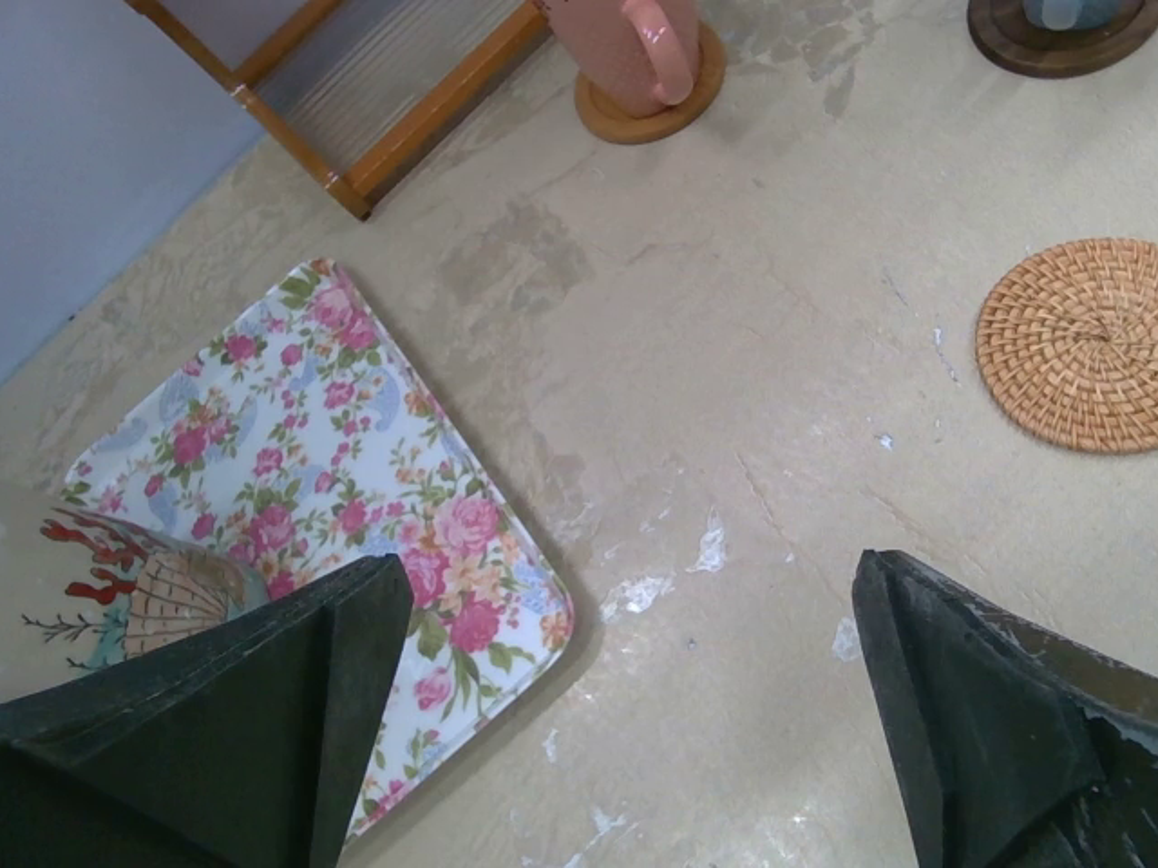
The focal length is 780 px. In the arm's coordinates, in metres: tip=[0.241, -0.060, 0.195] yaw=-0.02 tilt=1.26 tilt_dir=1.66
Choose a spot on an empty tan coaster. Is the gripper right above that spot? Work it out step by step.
Empty tan coaster: pixel (1111, 342)
Going straight down, the gripper lands at: (798, 682)
Gap right in the picture ≈ 0.137 m
Gap up in the picture ≈ 0.127 m
Picture right, in the arm's axes = (cos(yaw), sin(yaw)) = (cos(-0.02), sin(-0.02)) = (1.000, -0.020)
Picture up, in the arm's axes = (-sin(yaw), cos(yaw)) = (0.020, 1.000)
Move = gap right × picture right + gap up × picture up = 0.137 × (1.000, -0.020) + 0.127 × (0.020, 1.000) = (0.140, 0.124) m
Target = tip + move = (0.241, -0.060) + (0.140, 0.124) = (0.381, 0.064) m
Length of the move = √(0.140² + 0.124²) = 0.187 m
Lined up (within 0.02 m)? 0.187 ≥ 0.02, so no
